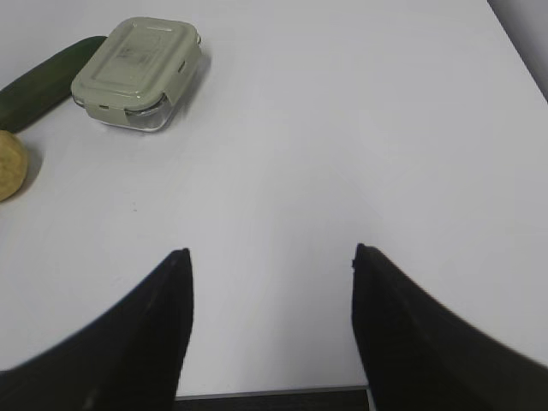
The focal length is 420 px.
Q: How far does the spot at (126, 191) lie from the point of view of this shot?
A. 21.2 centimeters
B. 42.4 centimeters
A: B
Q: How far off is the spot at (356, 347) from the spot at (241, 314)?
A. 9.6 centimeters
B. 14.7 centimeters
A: A
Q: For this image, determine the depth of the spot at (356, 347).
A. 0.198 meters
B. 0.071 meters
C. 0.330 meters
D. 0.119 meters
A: C
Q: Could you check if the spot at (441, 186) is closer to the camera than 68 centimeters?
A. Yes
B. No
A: A
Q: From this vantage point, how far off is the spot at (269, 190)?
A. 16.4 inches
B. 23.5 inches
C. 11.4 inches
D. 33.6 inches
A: A
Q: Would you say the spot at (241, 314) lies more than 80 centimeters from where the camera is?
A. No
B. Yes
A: A
